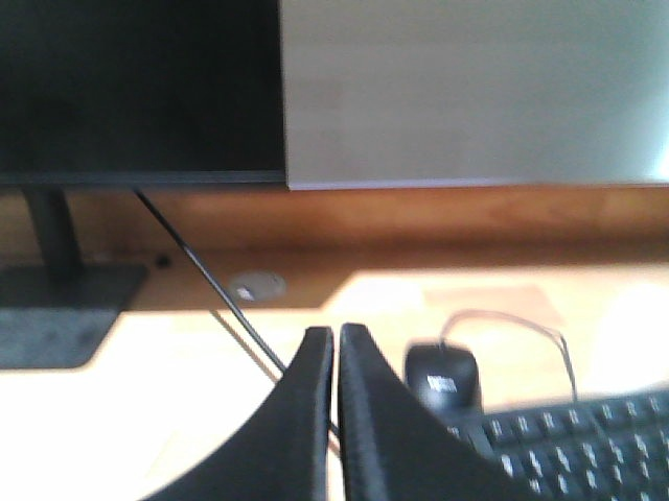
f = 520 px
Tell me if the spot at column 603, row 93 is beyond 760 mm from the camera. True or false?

false

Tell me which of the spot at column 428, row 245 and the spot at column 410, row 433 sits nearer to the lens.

the spot at column 410, row 433

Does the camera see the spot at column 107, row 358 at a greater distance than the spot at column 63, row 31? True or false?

true

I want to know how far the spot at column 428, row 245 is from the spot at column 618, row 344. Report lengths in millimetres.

~247 mm

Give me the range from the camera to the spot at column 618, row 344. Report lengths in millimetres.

~497 mm

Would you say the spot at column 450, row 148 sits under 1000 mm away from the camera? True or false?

true

